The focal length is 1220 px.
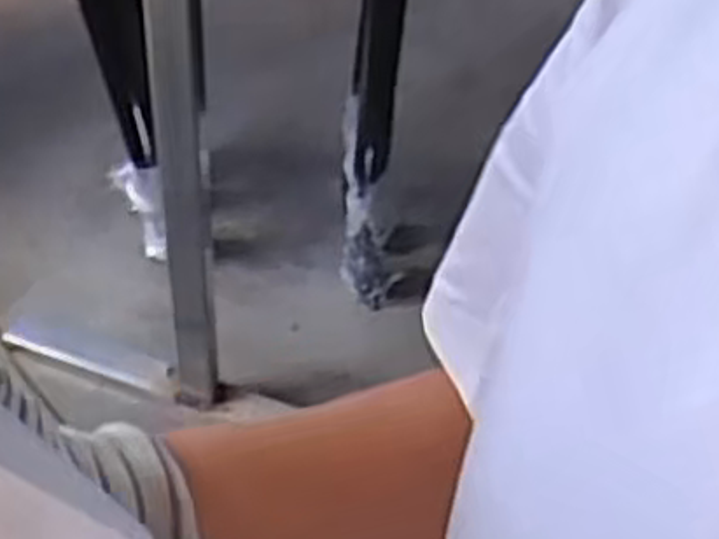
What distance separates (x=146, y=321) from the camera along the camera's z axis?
1718mm

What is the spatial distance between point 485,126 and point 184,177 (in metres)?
0.881

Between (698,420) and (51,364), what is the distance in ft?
4.961

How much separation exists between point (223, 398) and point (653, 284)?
140.1cm

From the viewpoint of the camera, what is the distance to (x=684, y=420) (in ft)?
0.729

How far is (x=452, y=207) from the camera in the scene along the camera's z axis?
1.822m

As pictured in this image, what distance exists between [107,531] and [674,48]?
157 mm

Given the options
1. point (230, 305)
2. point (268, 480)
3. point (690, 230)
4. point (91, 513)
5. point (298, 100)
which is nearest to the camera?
point (690, 230)

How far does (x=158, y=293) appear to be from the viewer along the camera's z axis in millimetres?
1743

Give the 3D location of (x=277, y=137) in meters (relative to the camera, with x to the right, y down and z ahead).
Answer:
(-0.128, -0.205, 1.897)

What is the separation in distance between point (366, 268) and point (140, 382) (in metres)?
0.340

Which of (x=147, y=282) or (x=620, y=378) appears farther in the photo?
(x=147, y=282)

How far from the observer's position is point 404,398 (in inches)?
16.44

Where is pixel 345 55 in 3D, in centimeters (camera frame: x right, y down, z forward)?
(-2.3, -35.0, 199.1)

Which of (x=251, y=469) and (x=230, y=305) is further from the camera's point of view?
(x=230, y=305)

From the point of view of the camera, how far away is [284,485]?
0.375 metres

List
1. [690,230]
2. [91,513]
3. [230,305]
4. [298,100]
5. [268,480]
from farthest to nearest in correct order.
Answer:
[298,100], [230,305], [268,480], [91,513], [690,230]

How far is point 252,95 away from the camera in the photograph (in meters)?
1.925

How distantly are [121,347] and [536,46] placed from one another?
1.050 meters

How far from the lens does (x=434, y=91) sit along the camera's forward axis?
2117 mm

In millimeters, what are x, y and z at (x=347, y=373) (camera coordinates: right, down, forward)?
(-19, 138, 1678)

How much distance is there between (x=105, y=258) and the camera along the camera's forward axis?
1758mm

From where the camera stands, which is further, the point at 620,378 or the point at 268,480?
the point at 268,480
